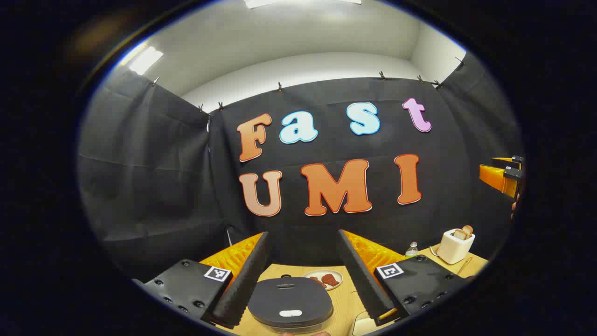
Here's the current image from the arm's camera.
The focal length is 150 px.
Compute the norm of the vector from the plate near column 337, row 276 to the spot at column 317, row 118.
I'd say 97.7 cm.
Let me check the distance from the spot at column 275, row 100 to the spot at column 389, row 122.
Roughly 77.9 cm.
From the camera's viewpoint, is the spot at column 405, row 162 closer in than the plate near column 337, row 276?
No.
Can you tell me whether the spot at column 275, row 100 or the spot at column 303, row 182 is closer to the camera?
I'd say the spot at column 303, row 182.
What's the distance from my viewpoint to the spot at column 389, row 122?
The spot at column 389, row 122 sits about 68.8 cm away.
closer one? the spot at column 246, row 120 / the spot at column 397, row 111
The spot at column 397, row 111 is closer to the camera.
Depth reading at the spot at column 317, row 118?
The camera is 82.3 cm from the spot at column 317, row 118.
